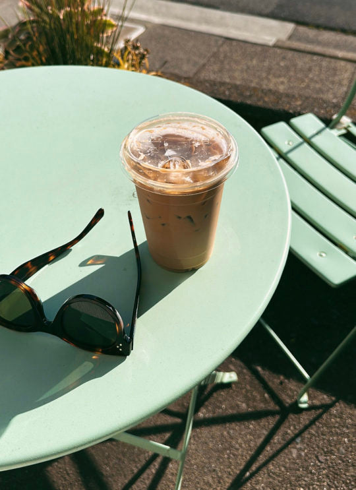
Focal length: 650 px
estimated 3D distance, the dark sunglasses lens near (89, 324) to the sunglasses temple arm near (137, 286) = 3 in
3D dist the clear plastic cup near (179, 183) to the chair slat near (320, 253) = 16 in
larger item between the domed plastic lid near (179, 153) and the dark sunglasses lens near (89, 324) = the domed plastic lid
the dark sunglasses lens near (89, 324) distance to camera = 22 in
